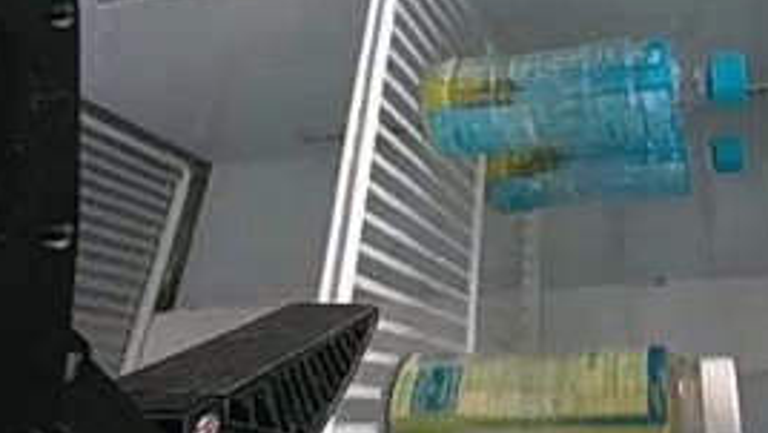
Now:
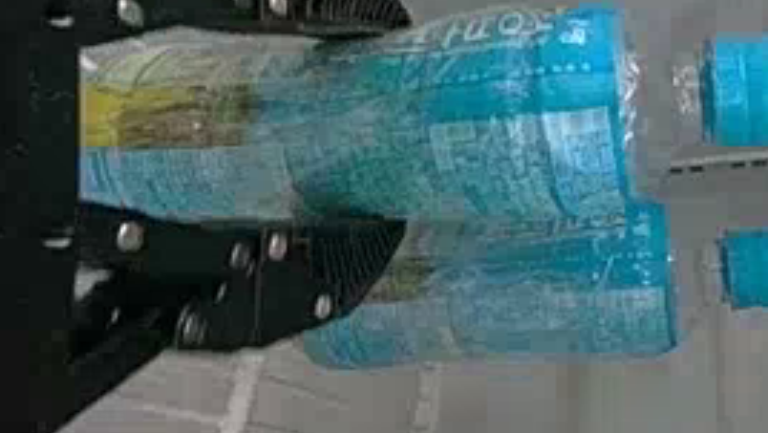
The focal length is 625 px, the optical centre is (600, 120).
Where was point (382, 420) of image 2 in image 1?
[507, 253]
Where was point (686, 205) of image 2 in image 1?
[686, 119]
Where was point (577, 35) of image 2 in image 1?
[656, 54]
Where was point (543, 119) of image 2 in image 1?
[644, 88]
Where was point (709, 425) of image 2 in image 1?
[702, 250]
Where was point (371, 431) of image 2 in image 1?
[502, 259]
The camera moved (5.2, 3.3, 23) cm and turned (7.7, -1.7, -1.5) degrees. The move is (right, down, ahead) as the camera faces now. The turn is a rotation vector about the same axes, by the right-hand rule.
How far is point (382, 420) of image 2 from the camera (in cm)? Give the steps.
Match in image 1: (507, 253)
Lens distortion: small
Corrected for the turn = (507, 253) rotated by (-7.7, 1.7, 1.5) degrees = (518, 341)
Disparity in x = 518 - 382 = 136 px
Pixels from centre = 518 - 600 = -82 px
Depth = (focal length * move right - pixels from centre * move ahead) / disparity = (625 * 5.2 - (-82) * 23) / 136 = (3250 - (-1886)) / 136 = 5136 / 136 = 37.8 cm
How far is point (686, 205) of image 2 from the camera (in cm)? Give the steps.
Match in image 1: (686, 119)
Lens distortion: small
Corrected for the turn = (686, 119) rotated by (-7.7, 1.7, 1.5) degrees = (705, 206)
Disparity in x = 705 - 686 = 19 px
Pixels from centre = 705 - 600 = 105 px
Depth = (focal length * move right - pixels from centre * move ahead) / disparity = (625 * 5.2 - 105 * 23) / 19 = (3250 - 2415) / 19 = 835 / 19 = 43.9 cm
